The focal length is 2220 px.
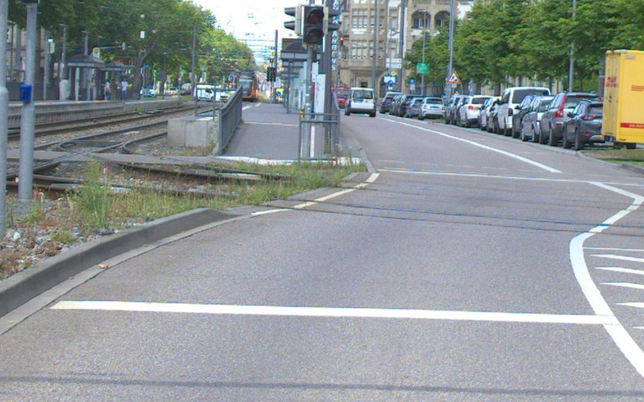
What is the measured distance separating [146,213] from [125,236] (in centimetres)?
247

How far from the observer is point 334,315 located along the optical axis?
14159 mm

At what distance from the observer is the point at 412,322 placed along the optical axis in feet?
45.5

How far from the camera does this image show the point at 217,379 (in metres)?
11.1

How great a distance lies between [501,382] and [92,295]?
4.61m

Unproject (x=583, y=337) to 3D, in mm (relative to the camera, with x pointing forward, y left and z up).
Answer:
(13312, -1570, -813)

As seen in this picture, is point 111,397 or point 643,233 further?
point 643,233

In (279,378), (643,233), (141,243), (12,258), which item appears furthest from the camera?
(643,233)

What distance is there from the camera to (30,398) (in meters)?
10.4

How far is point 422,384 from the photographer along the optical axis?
36.3 ft

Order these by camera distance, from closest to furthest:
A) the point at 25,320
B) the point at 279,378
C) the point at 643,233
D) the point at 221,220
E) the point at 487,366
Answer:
the point at 279,378 < the point at 487,366 < the point at 25,320 < the point at 221,220 < the point at 643,233

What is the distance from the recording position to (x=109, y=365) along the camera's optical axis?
37.9ft

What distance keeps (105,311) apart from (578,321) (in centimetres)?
301

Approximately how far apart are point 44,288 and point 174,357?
290cm

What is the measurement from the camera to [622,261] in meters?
19.3

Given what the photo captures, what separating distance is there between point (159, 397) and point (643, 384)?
97.8 inches

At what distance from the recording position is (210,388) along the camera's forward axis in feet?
35.5

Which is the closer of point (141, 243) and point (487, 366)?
point (487, 366)

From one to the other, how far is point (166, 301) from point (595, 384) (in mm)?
4203

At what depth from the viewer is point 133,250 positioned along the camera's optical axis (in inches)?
714

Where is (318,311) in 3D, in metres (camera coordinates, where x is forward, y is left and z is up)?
(14.41, 0.02, -0.71)

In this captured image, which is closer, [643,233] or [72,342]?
[72,342]

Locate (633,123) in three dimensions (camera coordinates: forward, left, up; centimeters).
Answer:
(5661, -798, 196)
